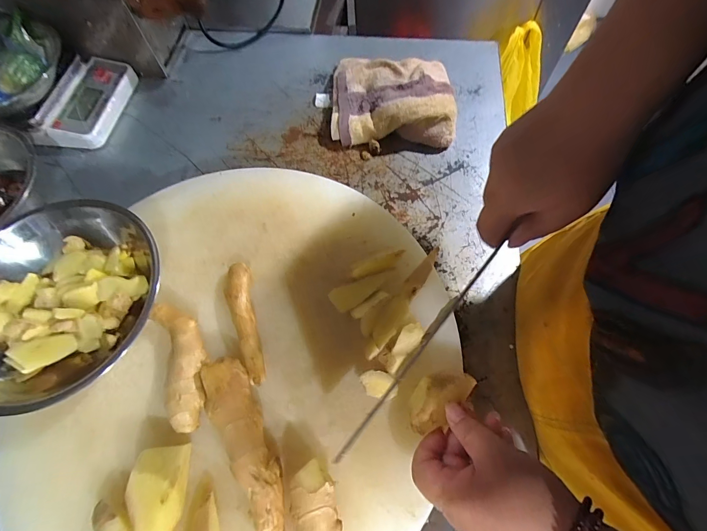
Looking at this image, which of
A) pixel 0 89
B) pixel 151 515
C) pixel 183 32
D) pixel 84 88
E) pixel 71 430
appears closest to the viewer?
pixel 151 515

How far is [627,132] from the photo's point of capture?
19.4cm

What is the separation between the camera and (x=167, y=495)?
0.25 meters

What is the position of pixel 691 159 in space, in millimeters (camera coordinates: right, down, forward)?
(161, -50, 162)

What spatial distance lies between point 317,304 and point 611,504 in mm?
271

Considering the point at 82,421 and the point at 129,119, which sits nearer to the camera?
the point at 82,421

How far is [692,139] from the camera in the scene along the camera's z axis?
16.4cm

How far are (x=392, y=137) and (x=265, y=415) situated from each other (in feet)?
1.22

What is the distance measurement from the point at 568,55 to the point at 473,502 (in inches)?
79.50

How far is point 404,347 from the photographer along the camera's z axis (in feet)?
1.01

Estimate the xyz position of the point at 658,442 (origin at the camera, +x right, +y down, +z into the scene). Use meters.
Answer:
(0.128, 0.074, 0.142)

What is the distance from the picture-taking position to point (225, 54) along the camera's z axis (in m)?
0.56

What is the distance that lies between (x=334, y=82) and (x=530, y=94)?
1089 mm

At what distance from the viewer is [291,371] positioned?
311 millimetres

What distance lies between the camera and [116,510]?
0.828ft

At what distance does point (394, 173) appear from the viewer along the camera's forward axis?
0.46 meters

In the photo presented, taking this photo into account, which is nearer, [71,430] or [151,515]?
[151,515]

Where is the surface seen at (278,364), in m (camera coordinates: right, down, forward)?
(-0.069, 0.092, 0.316)

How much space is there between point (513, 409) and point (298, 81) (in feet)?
1.76

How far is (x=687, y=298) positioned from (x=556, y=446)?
0.661ft

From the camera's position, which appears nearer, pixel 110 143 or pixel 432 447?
pixel 432 447

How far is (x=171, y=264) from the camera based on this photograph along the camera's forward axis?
13.82 inches

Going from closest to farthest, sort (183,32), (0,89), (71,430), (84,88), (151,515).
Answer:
(151,515) < (71,430) < (0,89) < (84,88) < (183,32)
